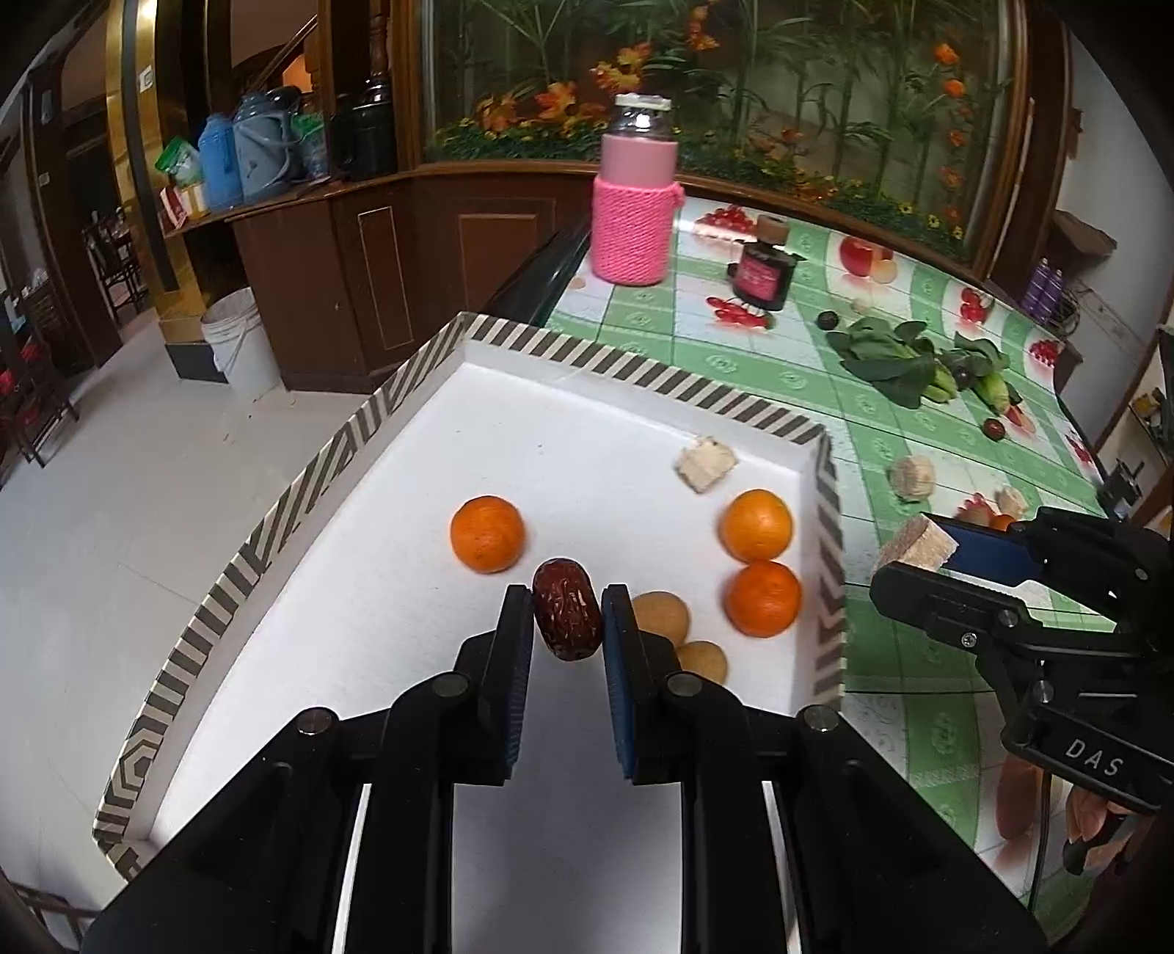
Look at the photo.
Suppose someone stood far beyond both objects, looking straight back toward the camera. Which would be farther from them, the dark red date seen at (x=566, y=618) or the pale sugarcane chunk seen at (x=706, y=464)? The dark red date
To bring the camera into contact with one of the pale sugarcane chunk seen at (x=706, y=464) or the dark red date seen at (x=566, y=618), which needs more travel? The pale sugarcane chunk
